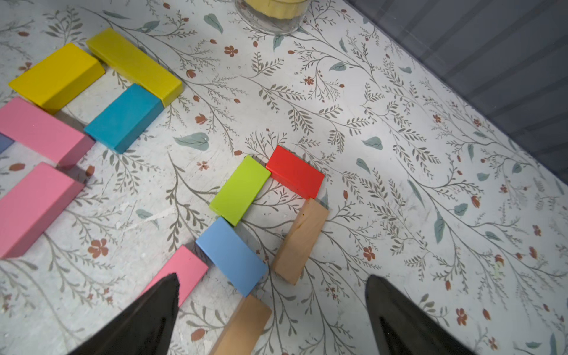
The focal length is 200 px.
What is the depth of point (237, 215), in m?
0.180
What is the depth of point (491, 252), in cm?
26.5
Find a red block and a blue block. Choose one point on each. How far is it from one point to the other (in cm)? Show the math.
Red block: at (293, 172), depth ~ 20.8 cm
Blue block: at (129, 115), depth ~ 18.2 cm
Offset in the image plane ~ 15.9 cm
Depth offset = 20.8 - 18.2 = 2.6 cm
Straight-line distance = sqrt(offset in the image plane**2 + depth offset**2) = sqrt(15.9**2 + 2.6**2) = 16.1 cm
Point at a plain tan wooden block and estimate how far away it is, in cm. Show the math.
Pixel: (294, 250)
Edge pixels: (282, 277), (317, 202)
Apparent size = sqrt((317 - 282)**2 + (277 - 202)**2) = 83 px
Actual size ~ 7.4 cm
Depth = focal length * actual size / apparent size = 200 * 7.4 / 83 = 17.8 cm
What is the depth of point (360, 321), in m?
0.195
